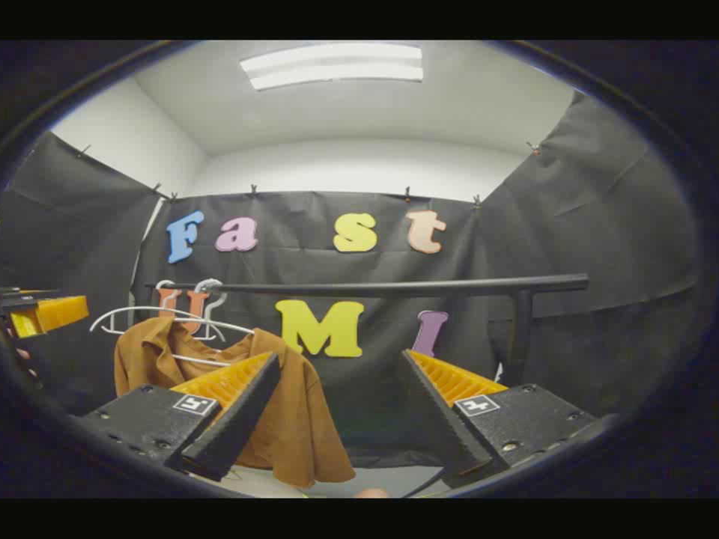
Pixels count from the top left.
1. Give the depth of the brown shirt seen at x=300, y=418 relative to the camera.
That's 304mm.
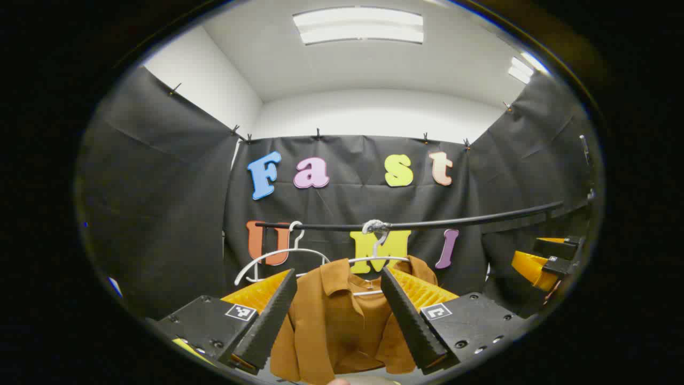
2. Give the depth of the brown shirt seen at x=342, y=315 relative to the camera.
That's 266mm.
